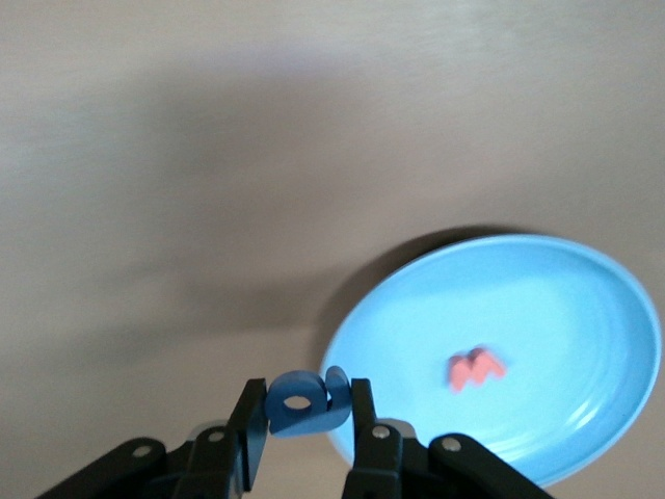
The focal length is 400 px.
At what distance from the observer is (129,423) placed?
0.28m

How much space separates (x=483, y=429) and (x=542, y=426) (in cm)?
3.9

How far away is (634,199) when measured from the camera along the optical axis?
214 millimetres

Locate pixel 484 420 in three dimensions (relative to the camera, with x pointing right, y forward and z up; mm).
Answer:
(102, 271, -115)

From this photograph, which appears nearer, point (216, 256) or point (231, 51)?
point (231, 51)

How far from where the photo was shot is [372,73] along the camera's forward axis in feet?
0.62

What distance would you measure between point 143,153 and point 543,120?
7.90 inches

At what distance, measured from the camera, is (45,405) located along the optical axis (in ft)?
0.88

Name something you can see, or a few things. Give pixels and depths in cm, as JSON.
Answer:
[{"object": "red letter", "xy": [476, 368], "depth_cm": 24.7}, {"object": "dark blue letter", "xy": [300, 402], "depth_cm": 15.8}, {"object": "sky blue plate", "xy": [541, 300], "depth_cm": 23.4}]

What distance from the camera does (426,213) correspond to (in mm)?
216

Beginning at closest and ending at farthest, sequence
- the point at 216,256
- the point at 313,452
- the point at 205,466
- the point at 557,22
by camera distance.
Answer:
the point at 205,466, the point at 557,22, the point at 216,256, the point at 313,452

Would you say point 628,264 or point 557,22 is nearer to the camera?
point 557,22

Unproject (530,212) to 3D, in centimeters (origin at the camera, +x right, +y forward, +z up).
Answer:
(10.6, 21.6, 2.1)

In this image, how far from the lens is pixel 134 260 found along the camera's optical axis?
0.741ft

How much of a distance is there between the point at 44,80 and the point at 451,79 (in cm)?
19.3

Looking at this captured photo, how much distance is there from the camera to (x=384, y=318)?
0.24m

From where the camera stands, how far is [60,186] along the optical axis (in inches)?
8.21

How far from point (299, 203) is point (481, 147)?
0.10 metres
